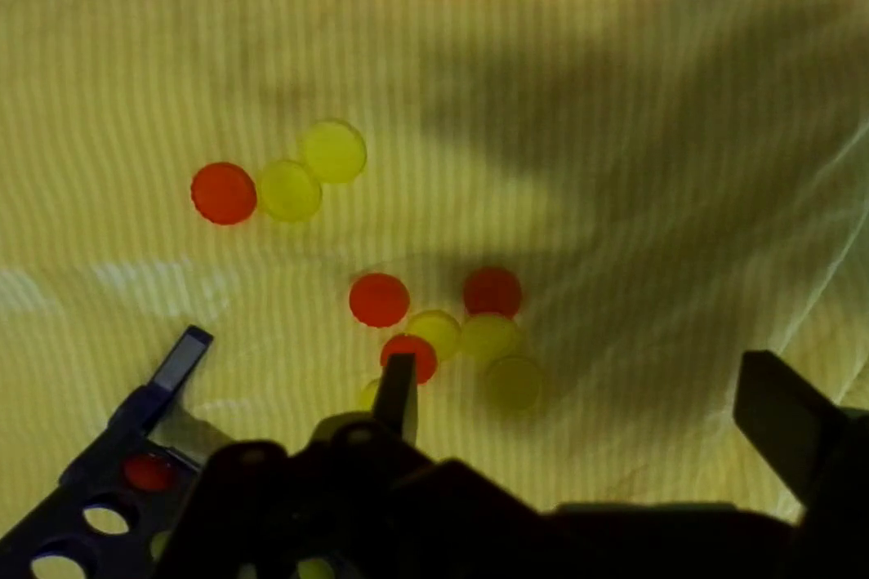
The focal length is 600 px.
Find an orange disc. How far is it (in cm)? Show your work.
Position in the image: (225, 193)
Opposite edges: (191, 197), (256, 190)
Size in the image = √((256 - 191)² + (197 - 190)²) = 65 px
Actual size ≈ 3.4 cm
Distance = focal length · actual size / size in the image = 600 · 3.4 / 65 = 31.4 cm
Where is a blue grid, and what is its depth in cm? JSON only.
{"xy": [24, 532], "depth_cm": 24.7}
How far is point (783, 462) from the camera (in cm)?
13.8
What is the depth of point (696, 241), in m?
0.30
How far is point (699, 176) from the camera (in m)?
0.29
